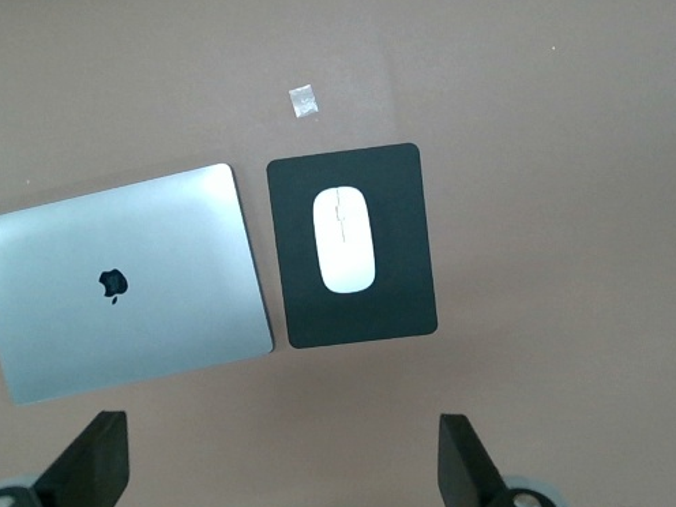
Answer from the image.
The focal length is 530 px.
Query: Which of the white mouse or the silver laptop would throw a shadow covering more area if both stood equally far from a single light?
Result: The silver laptop
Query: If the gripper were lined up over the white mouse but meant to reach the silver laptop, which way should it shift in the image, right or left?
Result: Left
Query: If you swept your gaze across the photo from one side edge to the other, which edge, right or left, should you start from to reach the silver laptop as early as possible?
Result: Left
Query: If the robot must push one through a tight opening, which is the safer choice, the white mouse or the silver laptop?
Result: The white mouse
